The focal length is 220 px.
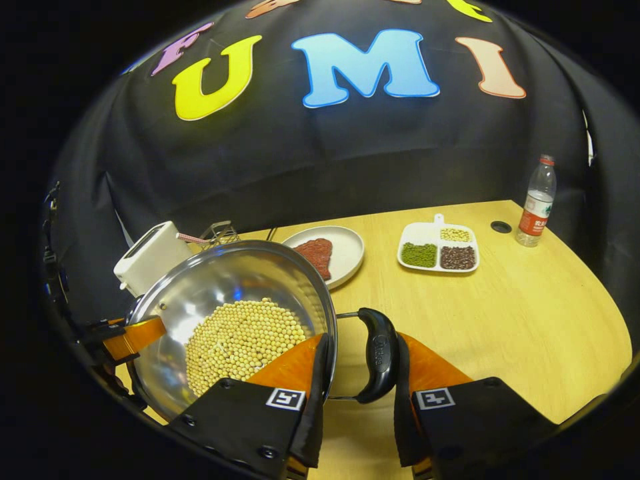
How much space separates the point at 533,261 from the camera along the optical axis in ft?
0.884

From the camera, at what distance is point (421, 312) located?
286 mm

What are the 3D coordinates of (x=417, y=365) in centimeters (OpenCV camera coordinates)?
(4.7, 7.4, 8.5)

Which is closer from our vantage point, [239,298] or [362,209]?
[239,298]

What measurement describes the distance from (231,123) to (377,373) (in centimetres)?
67.4

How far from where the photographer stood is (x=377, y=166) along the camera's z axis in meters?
0.530

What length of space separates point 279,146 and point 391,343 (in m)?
0.574

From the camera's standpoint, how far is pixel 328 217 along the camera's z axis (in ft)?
2.114

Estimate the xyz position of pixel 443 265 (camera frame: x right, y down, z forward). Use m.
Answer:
(0.221, 0.051, 0.337)

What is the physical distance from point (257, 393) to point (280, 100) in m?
0.622

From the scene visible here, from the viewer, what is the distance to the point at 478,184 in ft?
1.626

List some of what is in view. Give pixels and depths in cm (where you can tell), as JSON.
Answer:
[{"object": "wooden table", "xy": [517, 321], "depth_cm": 19.5}, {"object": "divided bean tray", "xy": [438, 247], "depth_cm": 37.6}, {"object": "water bottle", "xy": [535, 204]}, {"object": "pot", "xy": [225, 293], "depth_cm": 28.2}]

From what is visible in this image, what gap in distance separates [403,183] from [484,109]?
37.0cm

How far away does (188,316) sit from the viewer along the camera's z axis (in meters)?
0.252

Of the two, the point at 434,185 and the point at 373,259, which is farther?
the point at 434,185

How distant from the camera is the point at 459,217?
1.583 ft

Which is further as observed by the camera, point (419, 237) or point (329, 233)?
point (329, 233)

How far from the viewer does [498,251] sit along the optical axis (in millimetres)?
333
